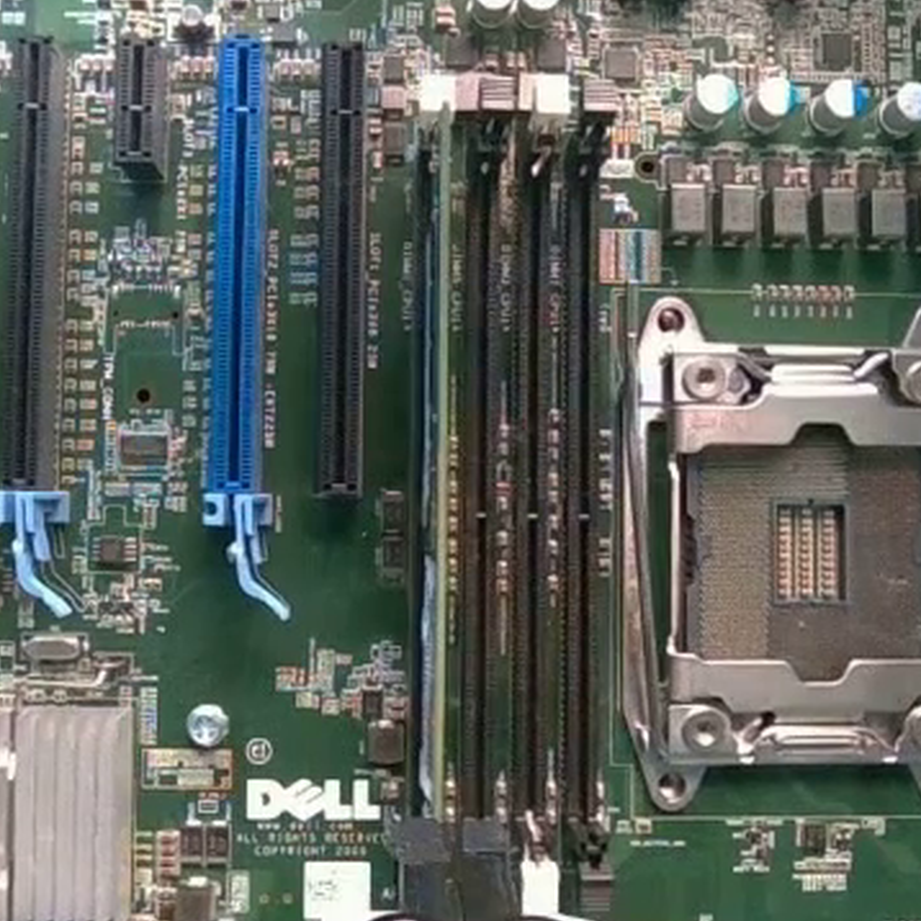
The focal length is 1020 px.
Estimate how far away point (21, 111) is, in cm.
19.9
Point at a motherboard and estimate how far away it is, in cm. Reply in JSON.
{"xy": [441, 397], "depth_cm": 20.1}
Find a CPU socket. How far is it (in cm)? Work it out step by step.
Pixel: (811, 572)
Opposite edges: (821, 348), (821, 762)
Size in pixels = 762 − 348 = 414 px
Actual size ≈ 8.4 cm
Distance = focal length × actual size ÷ size in pixels = 1020 × 8.4 ÷ 414 = 20.7 cm
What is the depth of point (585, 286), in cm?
20.8
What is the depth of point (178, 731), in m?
0.20
